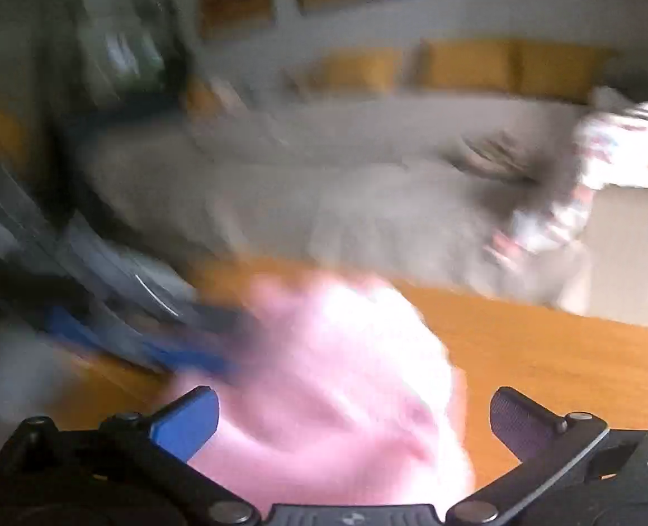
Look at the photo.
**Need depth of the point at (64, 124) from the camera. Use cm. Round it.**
203 centimeters.

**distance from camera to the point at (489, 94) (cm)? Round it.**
The camera is 138 centimeters from the point at (489, 94).

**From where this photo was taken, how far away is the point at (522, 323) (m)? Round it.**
About 0.33 meters from the camera.

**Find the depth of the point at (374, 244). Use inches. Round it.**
About 41 inches from the camera.

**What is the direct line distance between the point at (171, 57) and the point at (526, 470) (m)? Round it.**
Roughly 3.06 meters.

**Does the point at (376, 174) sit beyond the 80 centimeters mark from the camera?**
yes

